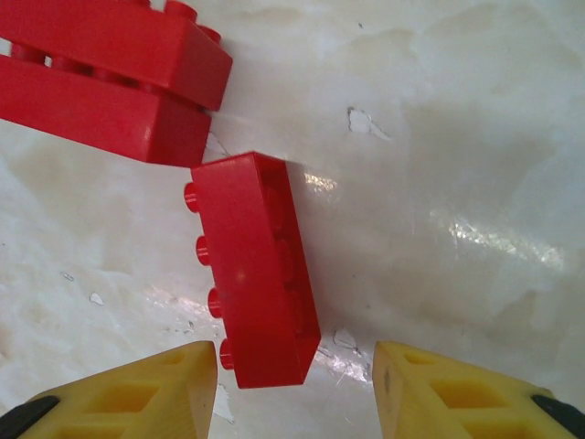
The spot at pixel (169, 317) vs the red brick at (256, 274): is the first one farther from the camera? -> Yes
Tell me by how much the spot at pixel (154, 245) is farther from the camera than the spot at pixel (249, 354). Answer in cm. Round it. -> ~4 centimetres
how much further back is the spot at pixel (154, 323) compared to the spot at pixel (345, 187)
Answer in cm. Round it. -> ~2 centimetres
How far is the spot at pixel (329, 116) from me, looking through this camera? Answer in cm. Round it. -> ~12 centimetres
